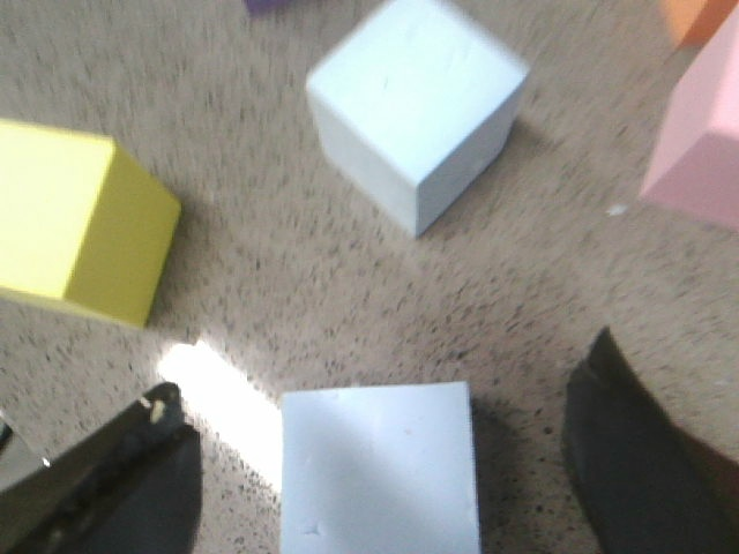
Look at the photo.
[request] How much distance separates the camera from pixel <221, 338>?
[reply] 252 mm
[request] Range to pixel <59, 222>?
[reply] 204 mm
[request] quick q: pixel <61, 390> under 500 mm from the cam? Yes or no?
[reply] yes
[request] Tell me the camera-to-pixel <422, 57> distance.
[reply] 213 mm
